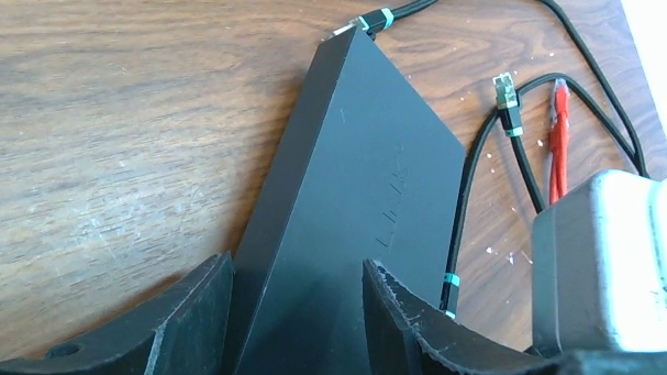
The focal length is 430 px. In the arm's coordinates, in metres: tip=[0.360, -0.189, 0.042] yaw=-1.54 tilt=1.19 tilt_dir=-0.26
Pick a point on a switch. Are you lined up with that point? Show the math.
Switch: at (349, 205)
Going straight down, the gripper lands at: (298, 267)
Gap right in the picture ~ 0.023 m
Gap up in the picture ~ 0.025 m
Picture right, in the arm's axes = (cos(yaw), sin(yaw)) = (cos(-1.54), sin(-1.54)) = (0.031, -1.000)
Picture up, in the arm's axes = (-sin(yaw), cos(yaw)) = (1.000, 0.031)
Move = gap right * picture right + gap up * picture up = 0.023 * (0.031, -1.000) + 0.025 * (1.000, 0.031) = (0.026, -0.022) m
Goal = tip + move = (0.360, -0.189) + (0.026, -0.022) = (0.386, -0.211) m
Length of the move = sqrt(0.026**2 + (-0.022)**2) = 0.034 m
Lined up (within 0.02 m)? 0.034 >= 0.02, so no
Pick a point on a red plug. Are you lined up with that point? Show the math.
Red plug: at (559, 111)
Going straight down, the gripper lands at: (298, 267)
Gap right in the picture ~ 0.277 m
Gap up in the picture ~ 0.147 m
Picture right, in the arm's axes = (cos(yaw), sin(yaw)) = (cos(-1.54), sin(-1.54)) = (0.031, -1.000)
Picture up, in the arm's axes = (-sin(yaw), cos(yaw)) = (1.000, 0.031)
Move = gap right * picture right + gap up * picture up = 0.277 * (0.031, -1.000) + 0.147 * (1.000, 0.031) = (0.156, -0.272) m
Goal = tip + move = (0.360, -0.189) + (0.156, -0.272) = (0.516, -0.461) m
Length of the move = sqrt(0.156**2 + (-0.272)**2) = 0.314 m
Lined up (within 0.02 m)? 0.314 >= 0.02, so no
